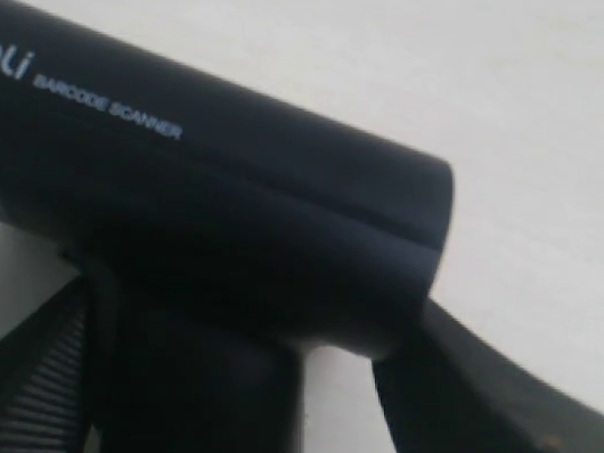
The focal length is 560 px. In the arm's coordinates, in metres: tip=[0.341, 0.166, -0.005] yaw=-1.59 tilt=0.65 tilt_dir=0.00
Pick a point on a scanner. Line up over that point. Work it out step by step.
Scanner: at (161, 186)
Going straight down, the gripper lands at: (235, 310)
Offset right in the image ≈ -0.012 m
Offset up in the image ≈ 0.017 m
Image right, in the arm's axes = (cos(yaw), sin(yaw)) = (cos(-1.59), sin(-1.59)) = (-0.019, -1.000)
Image up, in the arm's axes = (-sin(yaw), cos(yaw)) = (1.000, -0.019)
Move = offset right * image right + offset up * image up = -0.012 * (-0.019, -1.000) + 0.017 * (1.000, -0.019) = (0.017, 0.012) m
Goal = tip + move = (0.341, 0.166) + (0.017, 0.012) = (0.358, 0.178) m
Distance to move = sqrt(0.017^2 + 0.012^2) = 0.021 m
Lined up to begin with (within 0.02 m)? 0.021 >= 0.02, so no
